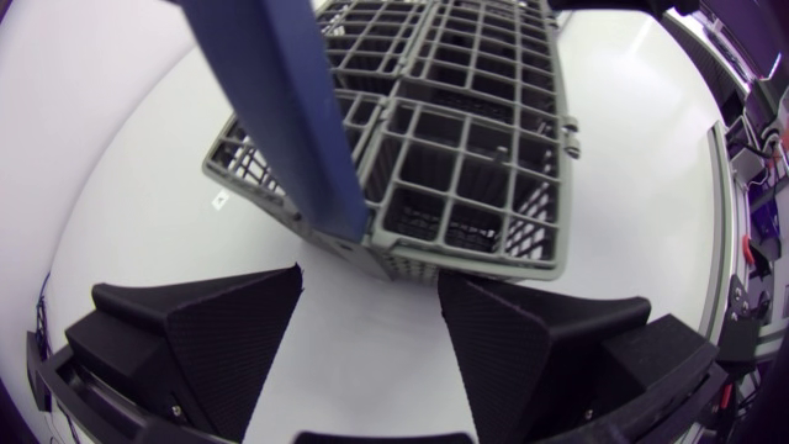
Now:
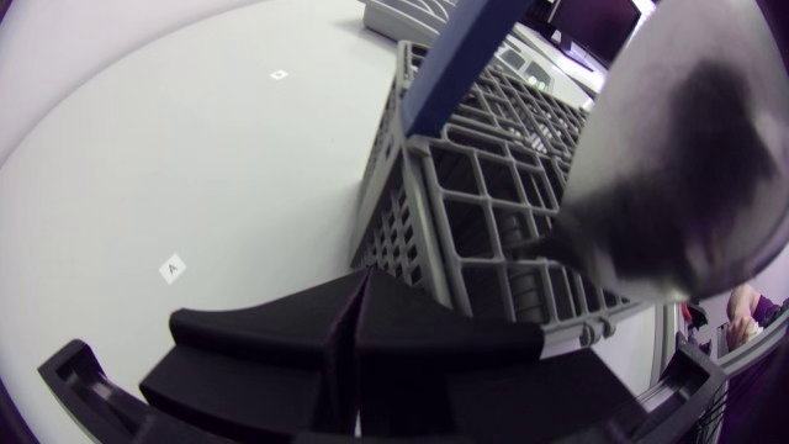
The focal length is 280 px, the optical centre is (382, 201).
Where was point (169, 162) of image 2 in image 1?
[218, 130]
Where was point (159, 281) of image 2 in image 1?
[212, 209]
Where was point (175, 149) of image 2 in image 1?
[222, 120]
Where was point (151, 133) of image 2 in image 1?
[204, 114]
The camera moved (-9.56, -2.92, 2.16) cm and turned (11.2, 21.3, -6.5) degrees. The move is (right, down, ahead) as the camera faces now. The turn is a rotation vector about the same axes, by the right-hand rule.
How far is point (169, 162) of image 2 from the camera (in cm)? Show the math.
In image 1: (218, 130)
Lens distortion: too large to triangulate
Depth ≈ 18.3 cm
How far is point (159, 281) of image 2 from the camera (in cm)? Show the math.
In image 1: (212, 209)
Lens distortion: too large to triangulate
Depth ≈ 13.4 cm
